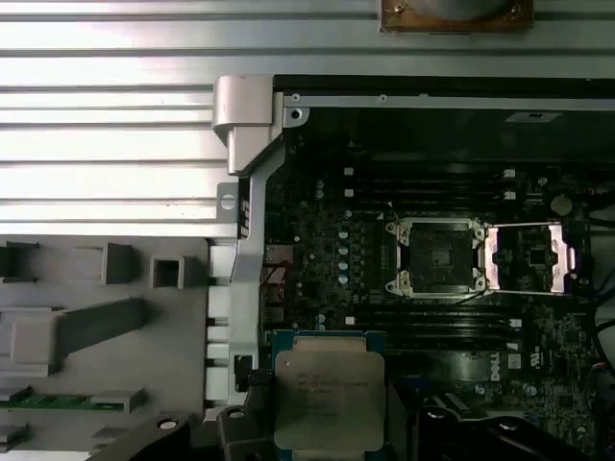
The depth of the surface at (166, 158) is 39.1 cm.
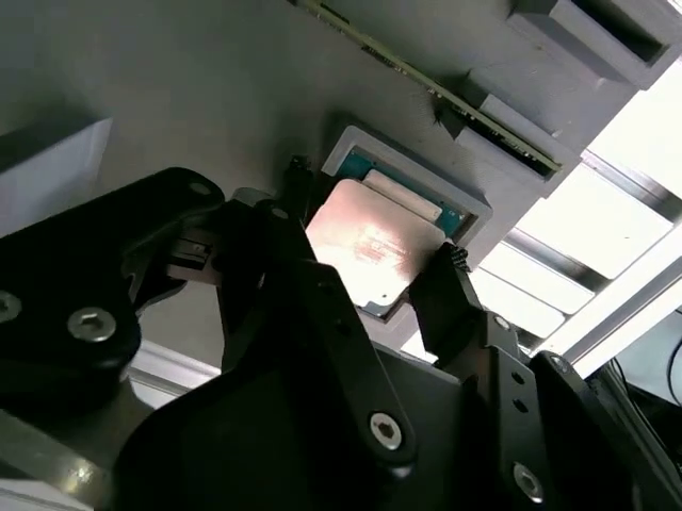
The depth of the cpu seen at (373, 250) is 14.7 cm.
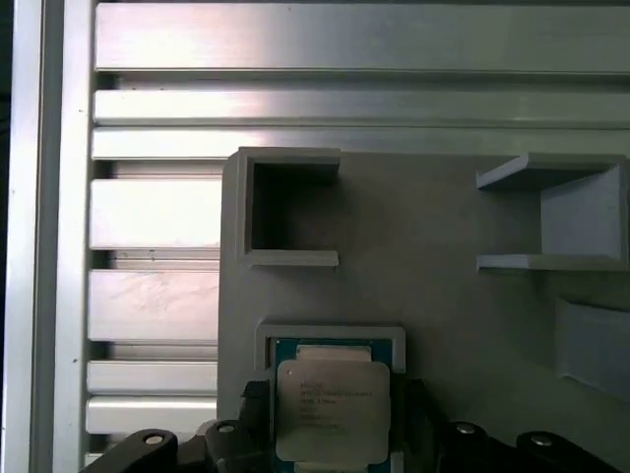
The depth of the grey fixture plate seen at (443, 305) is 16.3 cm.
